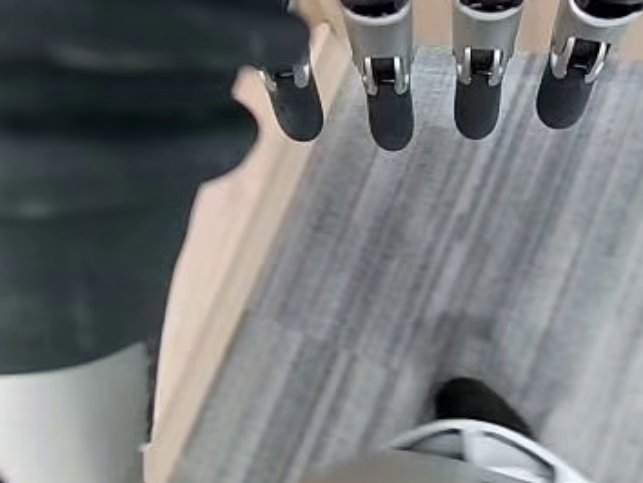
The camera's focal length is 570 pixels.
1. Depth order question: does point (257, 336) come after point (602, 407) going away from the camera? Answer yes or no.
Yes
2. What distance separates point (504, 155) from the camera?
I'd say 63.6 cm.
3. How much extra depth does point (237, 311) have over point (375, 20)?
55.0 cm more distance.
